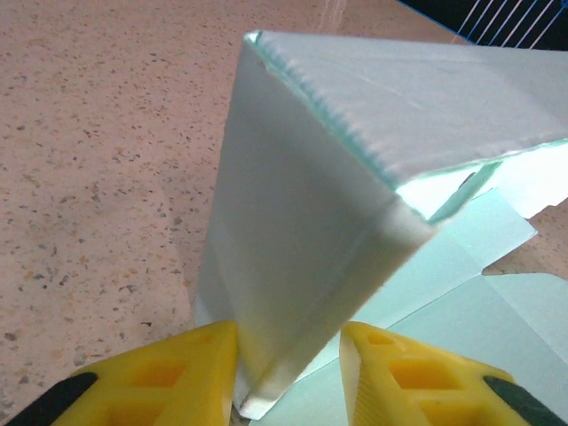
<question>Determine, in the wrist camera frame, whether the TCP must shift up or down to point straight at the paper box at (301, 222).</question>
<answer>up</answer>
